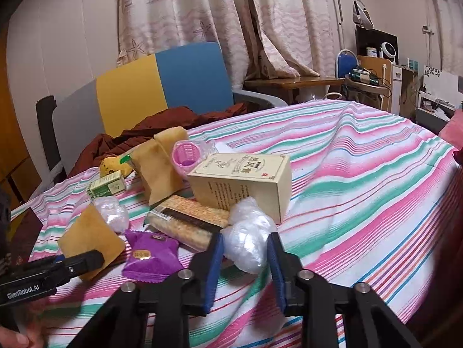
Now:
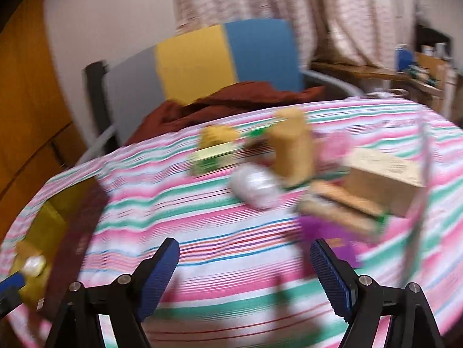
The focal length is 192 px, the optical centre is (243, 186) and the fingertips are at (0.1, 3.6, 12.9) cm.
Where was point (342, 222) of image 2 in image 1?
[178, 237]
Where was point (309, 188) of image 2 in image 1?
[159, 205]
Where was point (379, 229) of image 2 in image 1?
[211, 240]
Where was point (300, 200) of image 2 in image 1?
[147, 217]
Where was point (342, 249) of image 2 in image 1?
[144, 262]
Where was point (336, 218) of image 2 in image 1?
[174, 232]
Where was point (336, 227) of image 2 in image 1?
[154, 239]
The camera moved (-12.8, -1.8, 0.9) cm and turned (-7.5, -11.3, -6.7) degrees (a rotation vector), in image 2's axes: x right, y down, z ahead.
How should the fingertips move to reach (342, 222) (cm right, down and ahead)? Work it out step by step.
Match in image 1: (178, 237)
Lens distortion: too large to triangulate
Depth ≈ 17.2 cm
Right of the camera ≈ 9.9 cm
Down from the camera ≈ 3.6 cm
From the fingertips = (right, down, depth) - fingertips = (9.9, 3.6, 17.2) - (0.1, 3.6, 12.9) = (9.8, 0.0, 4.3) cm
Between the fingers? no
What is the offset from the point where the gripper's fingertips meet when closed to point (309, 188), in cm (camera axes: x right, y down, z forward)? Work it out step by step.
Match in image 1: (159, 205)
Lens distortion: too large to triangulate
Depth ≈ 20.8 cm
Right of the camera ≈ 7.4 cm
Down from the camera ≈ 0.2 cm
From the fingertips = (right, down, depth) - fingertips = (7.4, 0.2, 20.8) - (0.1, 3.6, 12.9) = (7.3, -3.4, 7.9) cm
Between the fingers? no
